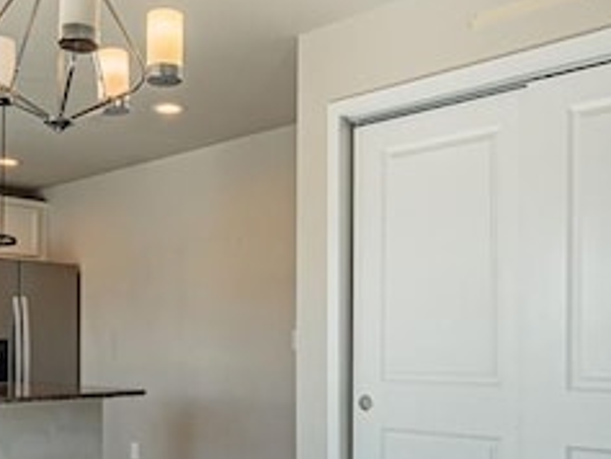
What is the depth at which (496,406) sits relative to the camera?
2.93 metres

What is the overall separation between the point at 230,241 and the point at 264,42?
1.86 metres

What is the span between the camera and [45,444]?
13.1 feet

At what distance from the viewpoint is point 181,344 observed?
5.52 meters

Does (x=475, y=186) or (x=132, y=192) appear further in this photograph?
(x=132, y=192)

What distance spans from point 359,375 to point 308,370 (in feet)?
0.75

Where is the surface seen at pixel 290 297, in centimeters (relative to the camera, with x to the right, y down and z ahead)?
(-10, 42, 492)

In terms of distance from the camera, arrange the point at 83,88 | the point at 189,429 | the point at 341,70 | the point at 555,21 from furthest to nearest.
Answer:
1. the point at 189,429
2. the point at 83,88
3. the point at 341,70
4. the point at 555,21

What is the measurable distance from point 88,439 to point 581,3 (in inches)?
119

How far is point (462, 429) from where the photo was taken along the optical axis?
9.84 ft

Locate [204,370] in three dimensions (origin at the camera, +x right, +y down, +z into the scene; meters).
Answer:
(-0.67, 0.94, 5.33)

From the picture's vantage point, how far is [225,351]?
206 inches

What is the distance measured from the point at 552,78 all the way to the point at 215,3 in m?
1.26

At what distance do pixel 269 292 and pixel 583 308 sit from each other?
2.55m

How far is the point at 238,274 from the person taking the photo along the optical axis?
5.22m

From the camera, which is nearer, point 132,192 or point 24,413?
point 24,413

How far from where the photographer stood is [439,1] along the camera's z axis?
323cm

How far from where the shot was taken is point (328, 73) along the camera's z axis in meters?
3.52

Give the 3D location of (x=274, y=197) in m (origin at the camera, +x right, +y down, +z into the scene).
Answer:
(-0.21, -0.18, 5.09)

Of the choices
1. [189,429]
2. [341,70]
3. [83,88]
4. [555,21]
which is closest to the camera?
[555,21]

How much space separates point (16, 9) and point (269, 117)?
190 centimetres

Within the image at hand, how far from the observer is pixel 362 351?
3317 millimetres

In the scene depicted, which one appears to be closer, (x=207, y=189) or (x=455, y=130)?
(x=455, y=130)
